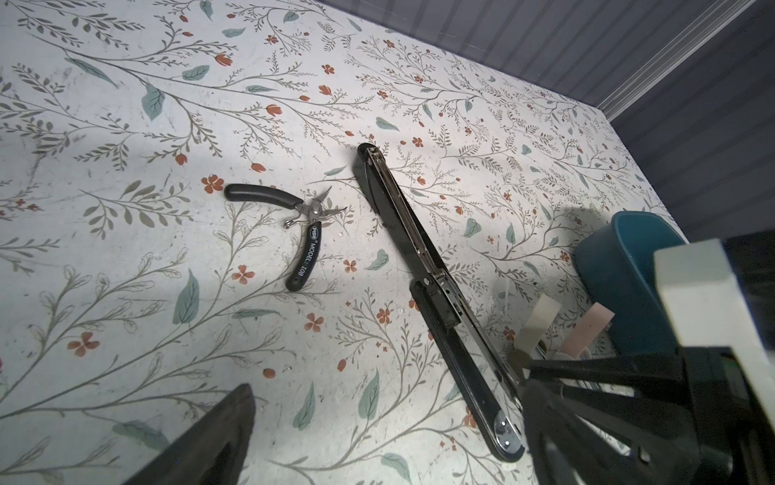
Please find the distance between the pliers and the gripper's fingertips. Round it. Tell me briefly.

Looks like 8 inches.

Please find the distance between the blue tub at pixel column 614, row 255 and the gripper's fingertips. Round it. Tell me briefly.

Looks like 13 inches.

